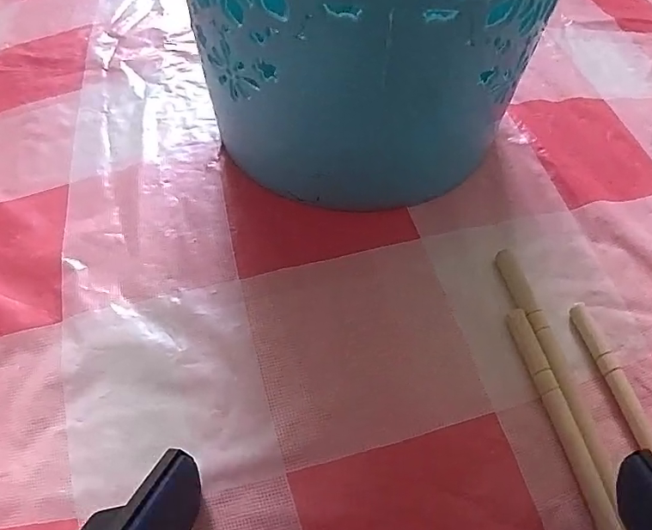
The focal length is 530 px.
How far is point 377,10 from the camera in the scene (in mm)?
103

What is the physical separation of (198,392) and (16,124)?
0.149 meters

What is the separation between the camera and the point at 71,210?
0.167m

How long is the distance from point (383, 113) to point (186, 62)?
12.2 centimetres

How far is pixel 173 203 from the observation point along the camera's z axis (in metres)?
0.168

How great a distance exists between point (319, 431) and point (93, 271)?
8.5 centimetres

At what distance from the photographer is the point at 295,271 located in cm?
15.3

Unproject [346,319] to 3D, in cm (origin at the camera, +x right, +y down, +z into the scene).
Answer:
(0.6, 1.5, 14.3)

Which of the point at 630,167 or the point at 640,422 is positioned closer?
the point at 640,422

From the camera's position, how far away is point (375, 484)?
118 millimetres

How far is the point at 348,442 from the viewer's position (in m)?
0.124

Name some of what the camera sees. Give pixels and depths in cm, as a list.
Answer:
- red-and-white checked tablecloth [410,523]: 11.2 cm
- blue perforated basket [375,8]: 10.2 cm

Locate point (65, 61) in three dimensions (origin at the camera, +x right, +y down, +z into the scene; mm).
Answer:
(-125, -97, 216)

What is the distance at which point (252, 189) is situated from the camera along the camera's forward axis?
0.172 meters

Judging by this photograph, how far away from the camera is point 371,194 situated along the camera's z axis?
159 millimetres

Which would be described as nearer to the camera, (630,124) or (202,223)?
(202,223)

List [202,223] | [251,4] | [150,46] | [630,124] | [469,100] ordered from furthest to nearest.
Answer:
[150,46] > [630,124] > [202,223] > [469,100] > [251,4]

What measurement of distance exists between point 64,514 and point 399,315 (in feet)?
0.344
